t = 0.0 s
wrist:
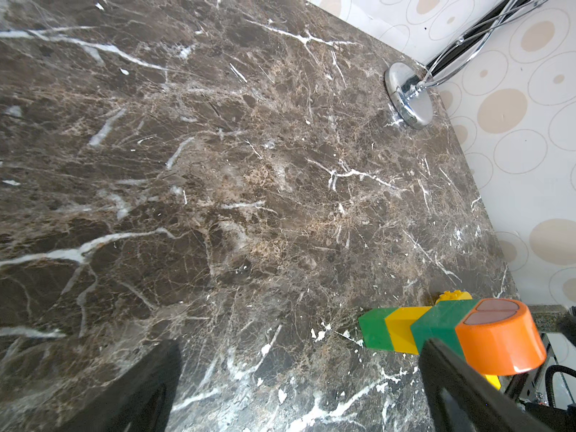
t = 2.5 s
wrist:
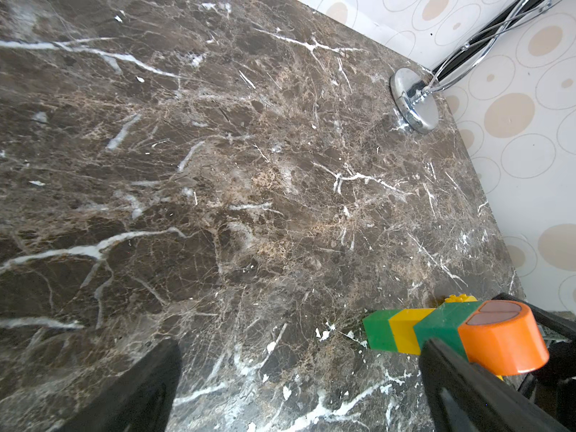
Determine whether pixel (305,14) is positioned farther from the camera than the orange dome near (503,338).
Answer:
Yes.
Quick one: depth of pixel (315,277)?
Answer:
26.9 centimetres.
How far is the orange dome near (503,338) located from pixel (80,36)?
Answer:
40.9 centimetres.
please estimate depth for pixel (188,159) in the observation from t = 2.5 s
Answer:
23.7 centimetres.
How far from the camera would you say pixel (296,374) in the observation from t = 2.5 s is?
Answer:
22.6 centimetres.
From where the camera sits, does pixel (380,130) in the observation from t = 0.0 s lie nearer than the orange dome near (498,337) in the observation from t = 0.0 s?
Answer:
No.
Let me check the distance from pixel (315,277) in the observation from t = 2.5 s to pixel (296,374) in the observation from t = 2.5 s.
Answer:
9.0 centimetres.
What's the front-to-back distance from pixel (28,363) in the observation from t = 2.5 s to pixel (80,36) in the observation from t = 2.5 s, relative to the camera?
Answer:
7.1 centimetres.
